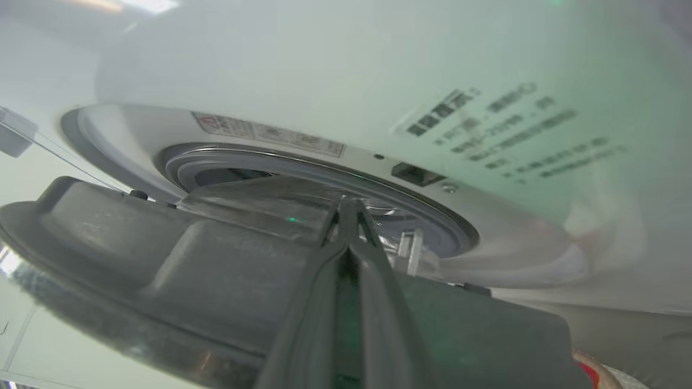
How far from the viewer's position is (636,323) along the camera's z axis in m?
0.36
